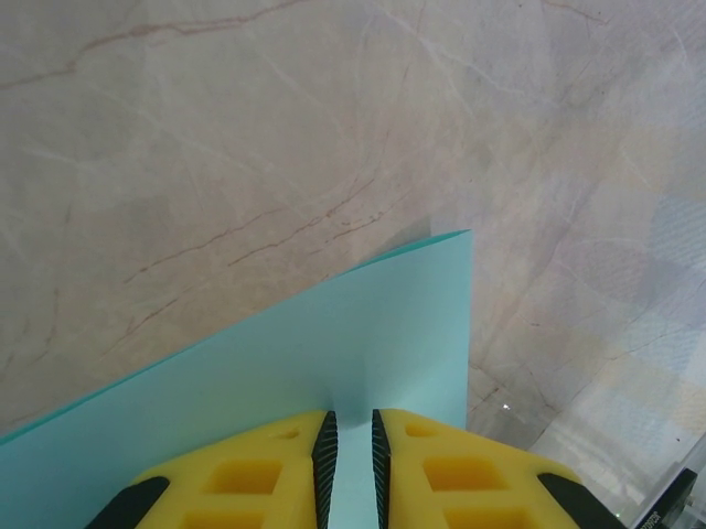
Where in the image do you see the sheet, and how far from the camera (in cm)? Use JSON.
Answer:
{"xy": [375, 332], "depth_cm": 8.9}

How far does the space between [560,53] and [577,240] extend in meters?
0.057

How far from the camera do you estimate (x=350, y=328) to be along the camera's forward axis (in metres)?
0.084

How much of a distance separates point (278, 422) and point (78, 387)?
0.113 feet

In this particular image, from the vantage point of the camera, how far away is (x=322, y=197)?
0.072 meters

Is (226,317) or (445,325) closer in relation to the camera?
(226,317)

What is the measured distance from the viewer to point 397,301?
0.090m

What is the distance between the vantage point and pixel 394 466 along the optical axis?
65 mm

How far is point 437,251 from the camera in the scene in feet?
0.300

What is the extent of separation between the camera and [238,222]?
65 millimetres

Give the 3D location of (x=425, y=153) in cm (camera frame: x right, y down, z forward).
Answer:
(1.5, -2.1, 8.1)

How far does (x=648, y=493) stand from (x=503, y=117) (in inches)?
16.35

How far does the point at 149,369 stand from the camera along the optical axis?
64 millimetres

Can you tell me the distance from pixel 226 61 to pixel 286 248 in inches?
1.13

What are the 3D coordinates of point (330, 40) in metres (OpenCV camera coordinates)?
(-0.002, -0.033, 0.063)

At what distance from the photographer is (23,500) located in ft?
0.193

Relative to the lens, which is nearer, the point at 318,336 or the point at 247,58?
the point at 247,58

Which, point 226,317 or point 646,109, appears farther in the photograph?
point 646,109
